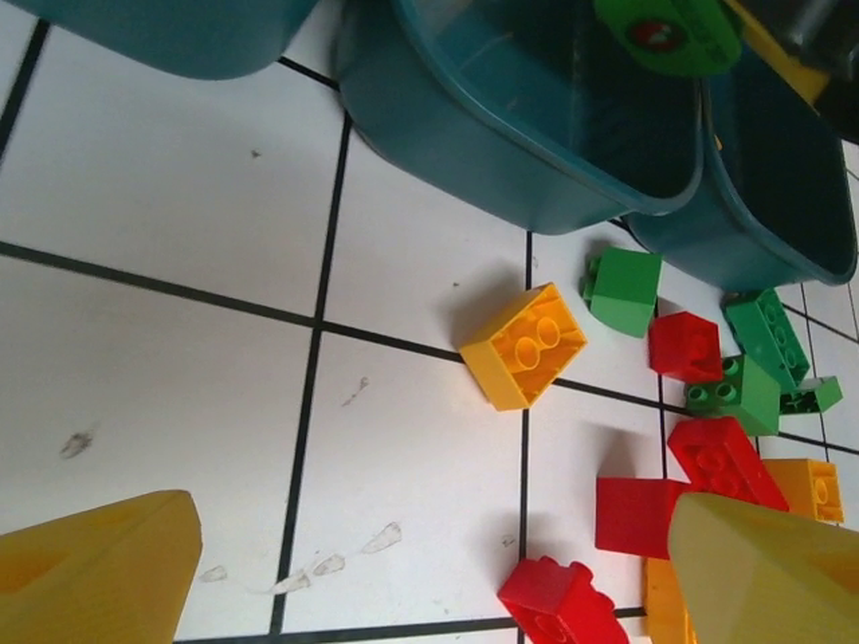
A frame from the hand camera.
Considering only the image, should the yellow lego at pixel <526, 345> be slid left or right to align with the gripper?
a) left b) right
a)
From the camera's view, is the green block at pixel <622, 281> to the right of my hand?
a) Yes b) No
a)
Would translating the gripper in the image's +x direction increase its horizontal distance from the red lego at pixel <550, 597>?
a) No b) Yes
a)
